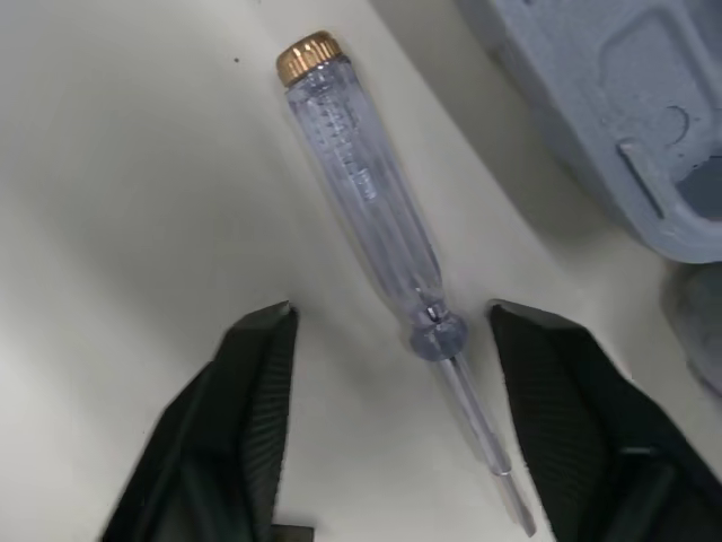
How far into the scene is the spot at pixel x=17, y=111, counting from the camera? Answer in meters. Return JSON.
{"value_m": 0.086}
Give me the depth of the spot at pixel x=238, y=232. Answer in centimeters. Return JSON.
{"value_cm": 9.3}
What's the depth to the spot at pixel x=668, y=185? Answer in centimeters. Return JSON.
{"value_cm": 7.2}
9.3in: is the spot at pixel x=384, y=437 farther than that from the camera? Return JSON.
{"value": false}
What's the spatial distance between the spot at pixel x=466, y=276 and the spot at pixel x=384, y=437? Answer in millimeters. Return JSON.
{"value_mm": 45}
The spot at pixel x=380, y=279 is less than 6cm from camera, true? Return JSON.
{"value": false}
